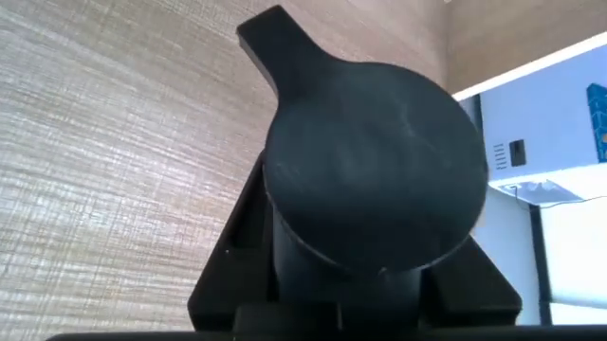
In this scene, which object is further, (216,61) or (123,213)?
(216,61)

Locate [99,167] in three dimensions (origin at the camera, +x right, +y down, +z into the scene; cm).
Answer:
(-10.3, -0.1, 15.4)

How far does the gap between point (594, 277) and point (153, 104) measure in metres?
2.433

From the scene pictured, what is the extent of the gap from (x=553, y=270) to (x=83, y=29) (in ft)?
8.187

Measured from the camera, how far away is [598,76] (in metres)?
1.340

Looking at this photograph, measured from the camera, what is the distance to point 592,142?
4.346ft

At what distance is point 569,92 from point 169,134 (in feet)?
6.023

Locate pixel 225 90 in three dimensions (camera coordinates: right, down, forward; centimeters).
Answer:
(-5.2, -5.3, 20.6)

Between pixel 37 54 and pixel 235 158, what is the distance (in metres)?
0.112

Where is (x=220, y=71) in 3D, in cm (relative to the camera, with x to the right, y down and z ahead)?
(-5.5, -6.6, 20.6)

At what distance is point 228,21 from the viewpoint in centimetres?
21.8

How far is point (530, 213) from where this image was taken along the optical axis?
2.012 m

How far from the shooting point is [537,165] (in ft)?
4.874

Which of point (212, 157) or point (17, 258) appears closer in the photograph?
point (17, 258)

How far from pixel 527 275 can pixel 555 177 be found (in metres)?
0.683

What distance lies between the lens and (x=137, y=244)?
0.513ft

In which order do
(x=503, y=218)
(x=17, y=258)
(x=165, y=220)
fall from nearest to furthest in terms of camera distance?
1. (x=17, y=258)
2. (x=165, y=220)
3. (x=503, y=218)

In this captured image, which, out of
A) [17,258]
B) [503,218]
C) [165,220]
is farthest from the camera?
[503,218]

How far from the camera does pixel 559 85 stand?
57.09 inches

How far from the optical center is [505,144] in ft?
5.290

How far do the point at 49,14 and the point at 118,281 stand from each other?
0.140 metres

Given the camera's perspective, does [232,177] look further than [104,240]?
Yes

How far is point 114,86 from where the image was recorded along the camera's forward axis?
166 millimetres
